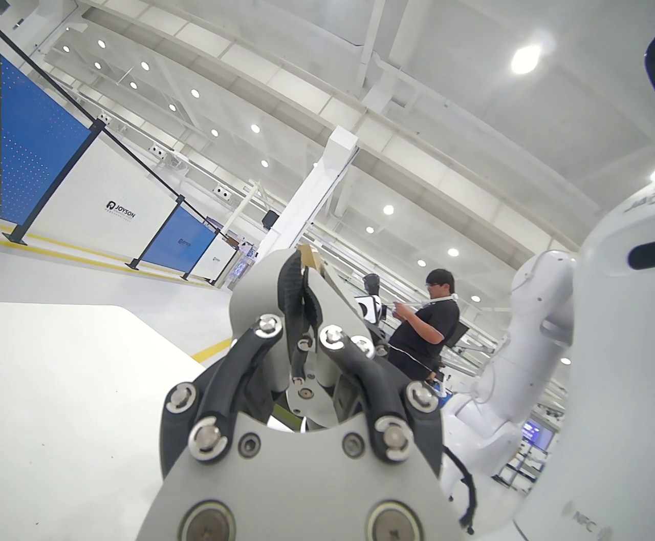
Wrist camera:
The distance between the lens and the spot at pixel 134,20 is 527.7cm.
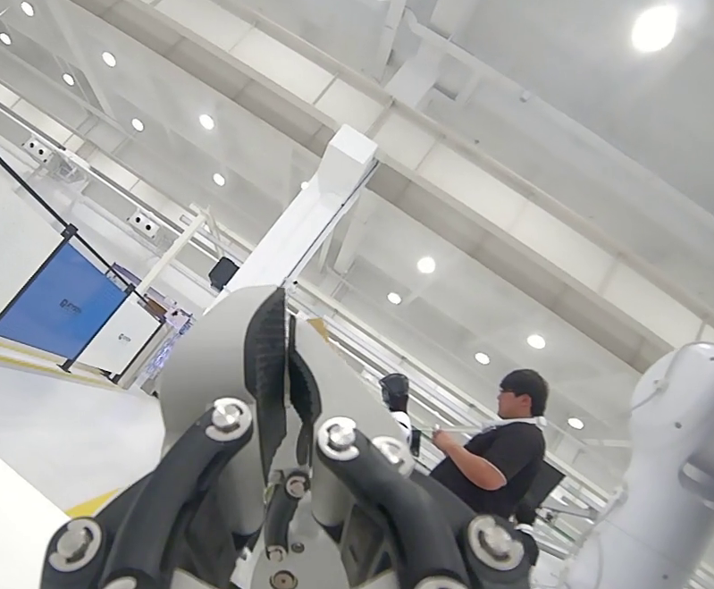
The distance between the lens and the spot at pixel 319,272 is 702.6cm.
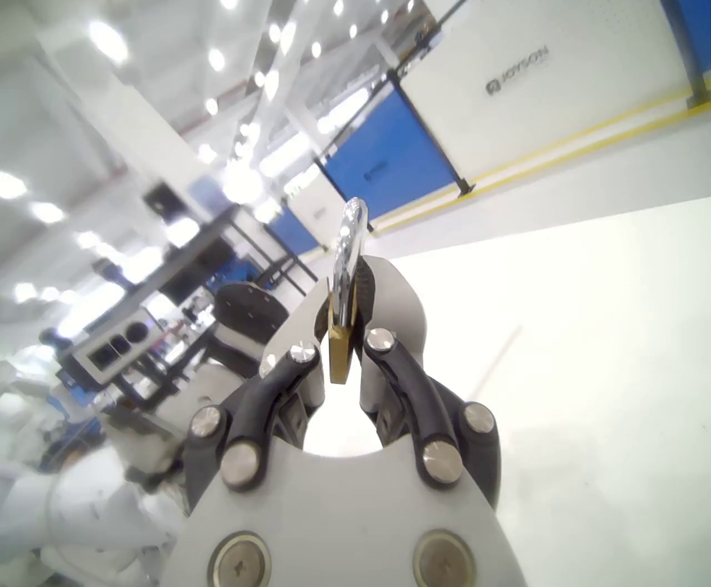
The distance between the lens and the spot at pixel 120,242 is 447.3cm.
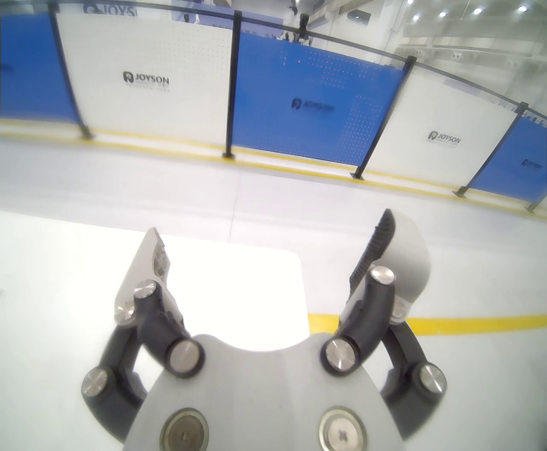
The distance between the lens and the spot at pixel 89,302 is 33.9cm.
